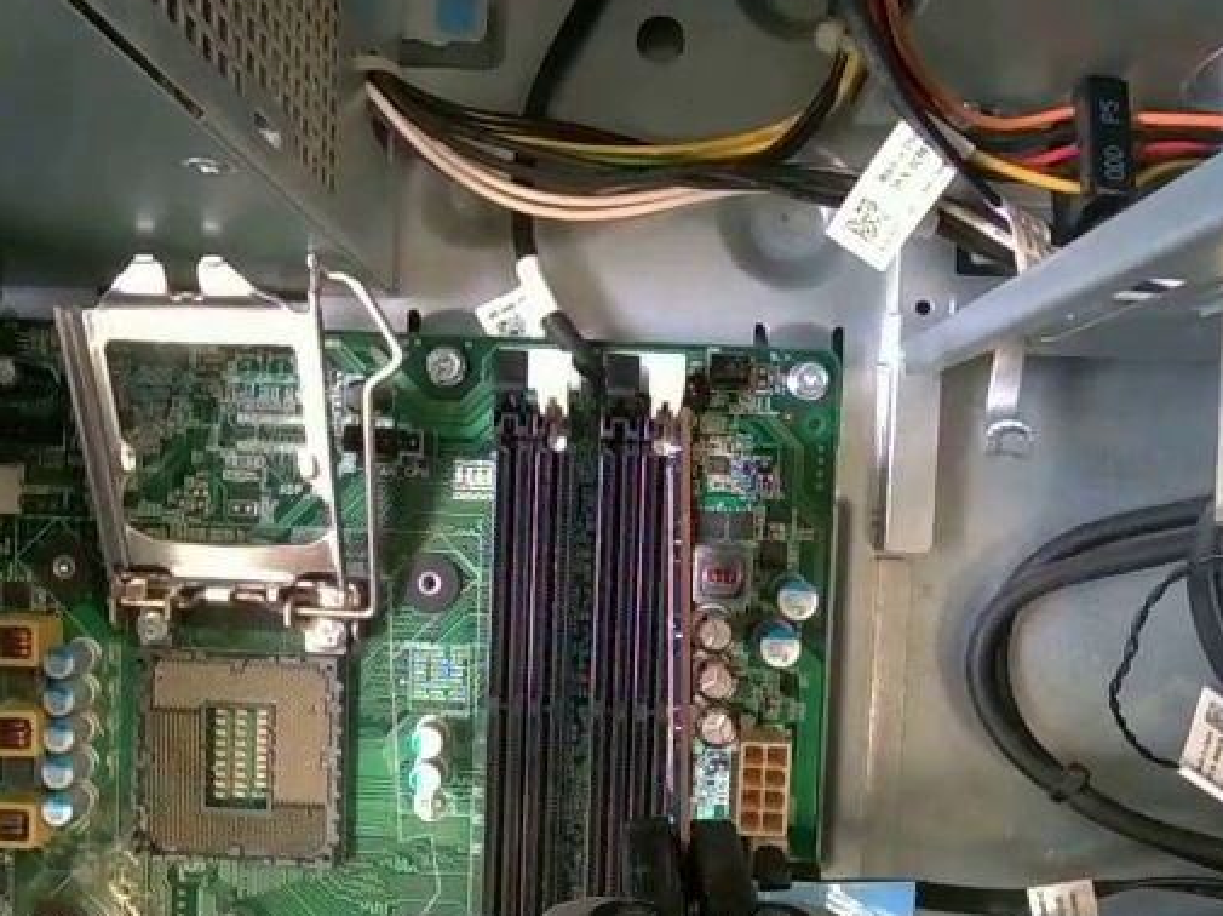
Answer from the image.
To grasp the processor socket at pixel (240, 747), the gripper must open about four centimetres.
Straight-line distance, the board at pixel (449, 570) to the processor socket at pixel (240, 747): six centimetres.
